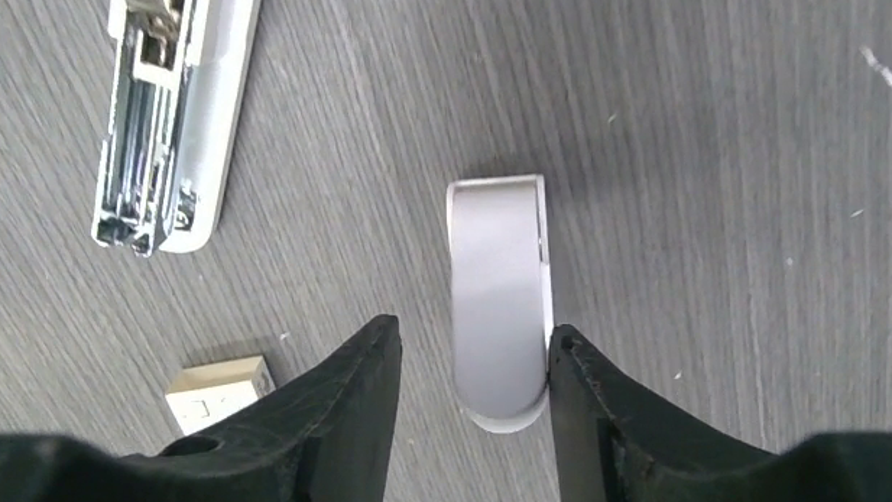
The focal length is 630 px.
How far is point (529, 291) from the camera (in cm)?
15.1
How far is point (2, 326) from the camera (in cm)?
20.9
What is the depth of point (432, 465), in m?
0.237
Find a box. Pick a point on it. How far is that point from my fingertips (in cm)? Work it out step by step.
Where the fingertips would meet: pixel (472, 324), depth ≈ 14.9 cm
Box: pixel (220, 392), depth ≈ 20.2 cm
Ahead = object depth − fingertip depth = 20.2 − 14.9 = 5.3 cm
Right of the fingertips ≈ -8.3 cm
Down from the fingertips ≈ 2.8 cm
Distance = √(ahead² + right² + down²) = √(5.3² + (-8.3)² + 2.8²) = 10.2 cm
